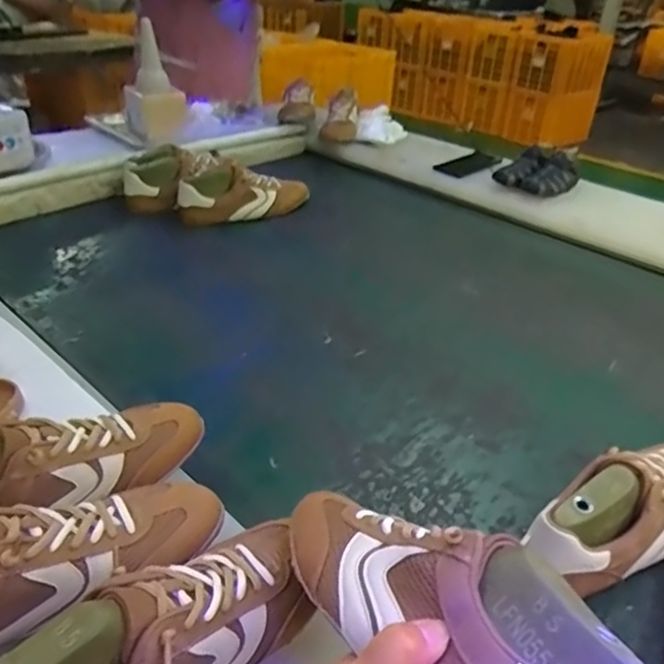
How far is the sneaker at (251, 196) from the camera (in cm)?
117.0
